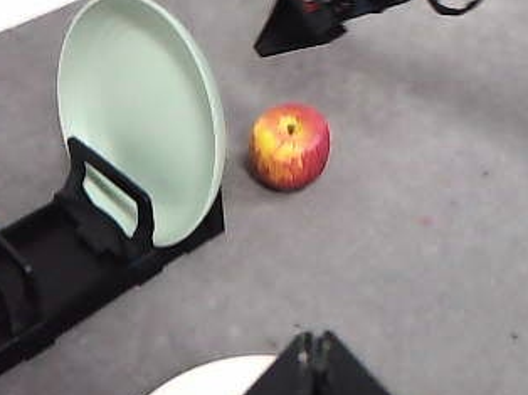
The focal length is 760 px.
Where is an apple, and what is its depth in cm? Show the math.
Position in the image: (290, 133)
Endpoints: (289, 103), (289, 189)
Size in pixels = 189 - 103 = 86 px
True size ≈ 7.6 cm
Distance from the camera = focal length · true size / size in pixels = 760 · 7.6 / 86 = 67.2 cm
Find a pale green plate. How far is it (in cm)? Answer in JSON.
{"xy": [137, 88], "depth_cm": 62.0}
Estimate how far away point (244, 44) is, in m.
0.86
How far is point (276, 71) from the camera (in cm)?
82.5
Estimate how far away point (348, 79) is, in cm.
81.7
